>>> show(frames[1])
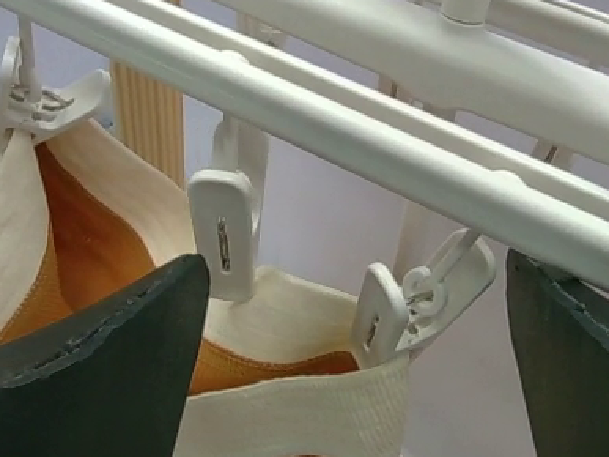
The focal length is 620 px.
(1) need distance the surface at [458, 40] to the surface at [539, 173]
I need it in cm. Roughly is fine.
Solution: They're about 5cm apart.
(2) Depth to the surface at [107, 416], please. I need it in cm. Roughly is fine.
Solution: Maybe 10cm.
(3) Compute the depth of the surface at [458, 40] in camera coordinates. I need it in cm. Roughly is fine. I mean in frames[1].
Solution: The camera is 15cm from the surface at [458, 40].
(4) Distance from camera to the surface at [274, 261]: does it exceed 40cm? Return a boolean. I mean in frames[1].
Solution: True
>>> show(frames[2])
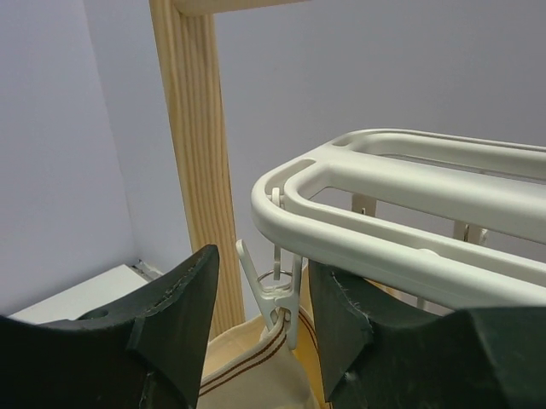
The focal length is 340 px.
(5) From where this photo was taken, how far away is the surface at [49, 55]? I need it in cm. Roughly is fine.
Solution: About 67cm.
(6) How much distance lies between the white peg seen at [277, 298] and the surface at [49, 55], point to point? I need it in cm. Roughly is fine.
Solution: 77cm
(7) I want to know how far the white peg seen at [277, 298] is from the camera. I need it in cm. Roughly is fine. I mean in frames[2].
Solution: That's 14cm.
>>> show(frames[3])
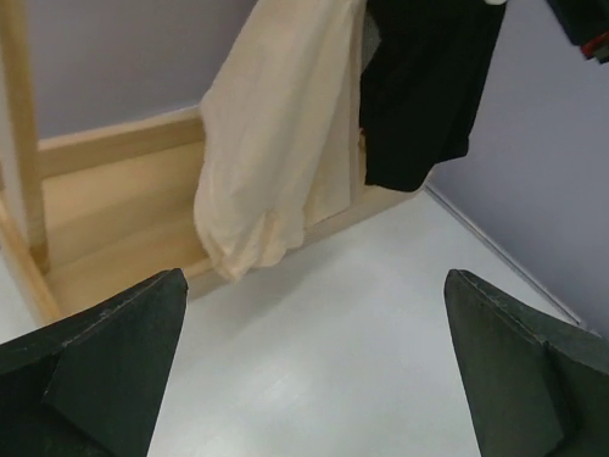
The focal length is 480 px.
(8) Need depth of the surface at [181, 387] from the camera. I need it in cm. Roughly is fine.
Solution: Depth: 48cm.
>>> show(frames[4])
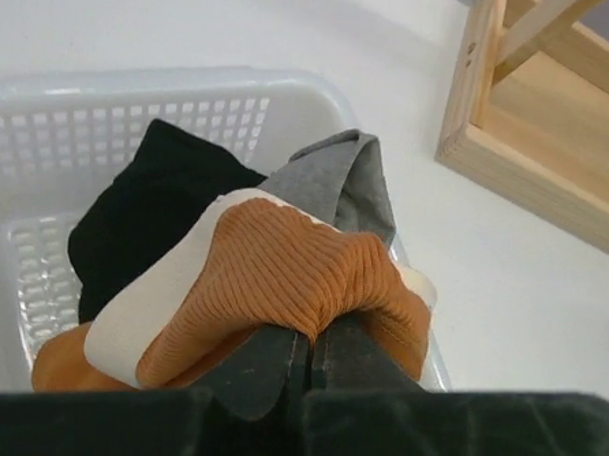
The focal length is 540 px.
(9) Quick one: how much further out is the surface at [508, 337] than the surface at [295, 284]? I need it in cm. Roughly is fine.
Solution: About 36cm.
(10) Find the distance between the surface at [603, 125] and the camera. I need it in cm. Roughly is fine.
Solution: It's about 62cm away.
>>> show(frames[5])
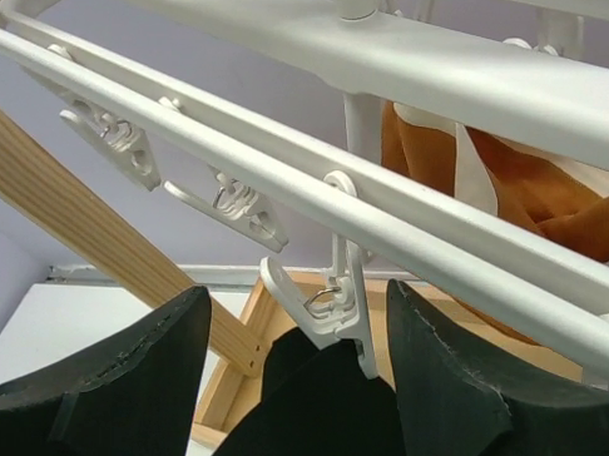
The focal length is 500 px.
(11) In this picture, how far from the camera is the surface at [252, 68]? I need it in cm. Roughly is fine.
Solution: That's 46cm.
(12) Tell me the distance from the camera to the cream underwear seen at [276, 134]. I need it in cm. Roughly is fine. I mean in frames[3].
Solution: It's 36cm away.
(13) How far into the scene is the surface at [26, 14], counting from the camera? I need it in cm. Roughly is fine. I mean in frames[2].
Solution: Approximately 62cm.
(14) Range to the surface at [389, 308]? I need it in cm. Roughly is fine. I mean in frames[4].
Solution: Its depth is about 12cm.
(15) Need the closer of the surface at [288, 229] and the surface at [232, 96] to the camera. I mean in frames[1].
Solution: It's the surface at [232, 96].
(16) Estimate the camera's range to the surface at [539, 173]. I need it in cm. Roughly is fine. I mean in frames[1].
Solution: Depth: 12cm.
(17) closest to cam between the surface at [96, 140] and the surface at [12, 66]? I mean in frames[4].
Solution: The surface at [96, 140] sits closer.
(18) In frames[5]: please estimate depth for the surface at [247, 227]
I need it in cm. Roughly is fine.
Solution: Maybe 18cm.
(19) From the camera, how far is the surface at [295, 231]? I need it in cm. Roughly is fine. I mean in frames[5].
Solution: I'd estimate 66cm.
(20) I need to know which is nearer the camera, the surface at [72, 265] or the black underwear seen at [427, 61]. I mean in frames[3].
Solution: The black underwear seen at [427, 61], by the look of it.
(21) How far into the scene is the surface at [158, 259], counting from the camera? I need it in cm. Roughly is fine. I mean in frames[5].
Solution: Somewhere near 48cm.
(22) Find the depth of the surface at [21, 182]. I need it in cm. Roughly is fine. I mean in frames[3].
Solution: Depth: 40cm.
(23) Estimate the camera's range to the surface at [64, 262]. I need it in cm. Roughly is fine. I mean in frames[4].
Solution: Roughly 36cm.
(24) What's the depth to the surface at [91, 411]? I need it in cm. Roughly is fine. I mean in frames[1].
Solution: Roughly 9cm from the viewpoint.
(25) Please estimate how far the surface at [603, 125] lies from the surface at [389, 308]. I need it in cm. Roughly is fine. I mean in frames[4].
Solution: About 62cm, straight-line.
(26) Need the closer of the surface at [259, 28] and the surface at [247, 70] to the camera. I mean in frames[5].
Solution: Going with the surface at [259, 28].
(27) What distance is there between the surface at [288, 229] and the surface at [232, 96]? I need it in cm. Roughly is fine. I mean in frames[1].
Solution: Estimated: 55cm.
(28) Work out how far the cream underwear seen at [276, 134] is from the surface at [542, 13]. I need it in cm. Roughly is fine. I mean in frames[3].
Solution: 50cm
